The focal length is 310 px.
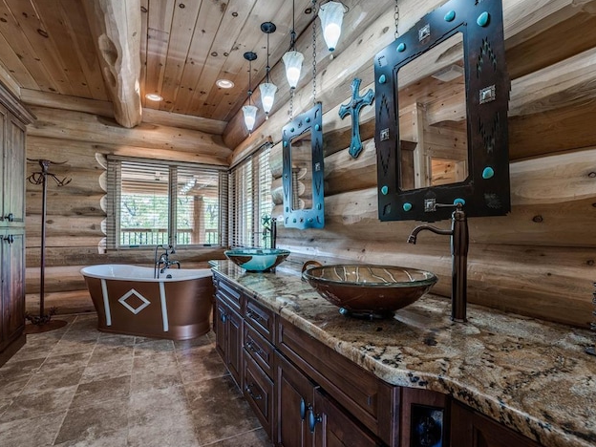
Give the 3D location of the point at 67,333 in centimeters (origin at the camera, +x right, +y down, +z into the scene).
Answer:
(-257, 123, 344)

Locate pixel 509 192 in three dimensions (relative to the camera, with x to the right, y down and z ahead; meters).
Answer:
(0.77, -0.11, 1.13)

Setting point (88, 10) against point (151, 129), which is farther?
point (151, 129)

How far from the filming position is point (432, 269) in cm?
150

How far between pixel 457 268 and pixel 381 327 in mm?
348

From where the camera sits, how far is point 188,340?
329 centimetres

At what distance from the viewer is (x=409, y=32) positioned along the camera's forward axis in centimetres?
155

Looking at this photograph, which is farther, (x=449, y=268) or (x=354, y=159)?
(x=354, y=159)

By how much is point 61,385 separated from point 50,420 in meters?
0.48

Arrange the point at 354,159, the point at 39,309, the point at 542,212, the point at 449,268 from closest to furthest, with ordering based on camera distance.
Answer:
the point at 542,212 < the point at 449,268 < the point at 354,159 < the point at 39,309

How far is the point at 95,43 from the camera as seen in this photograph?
96.4 inches

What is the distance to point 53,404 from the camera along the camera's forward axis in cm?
211

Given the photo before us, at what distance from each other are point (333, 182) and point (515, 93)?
123cm

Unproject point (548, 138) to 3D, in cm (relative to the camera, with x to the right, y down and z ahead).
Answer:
(88, -30, 108)

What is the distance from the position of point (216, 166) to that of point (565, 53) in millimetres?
4561

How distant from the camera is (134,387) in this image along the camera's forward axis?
7.64ft

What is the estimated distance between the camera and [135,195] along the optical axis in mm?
4522

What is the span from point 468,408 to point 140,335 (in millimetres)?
3514

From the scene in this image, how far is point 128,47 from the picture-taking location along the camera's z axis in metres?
2.43

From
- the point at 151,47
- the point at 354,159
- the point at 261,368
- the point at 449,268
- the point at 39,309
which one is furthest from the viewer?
the point at 39,309

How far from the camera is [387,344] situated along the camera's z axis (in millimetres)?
903

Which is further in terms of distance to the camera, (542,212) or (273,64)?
(273,64)

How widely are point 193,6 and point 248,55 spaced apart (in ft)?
2.30
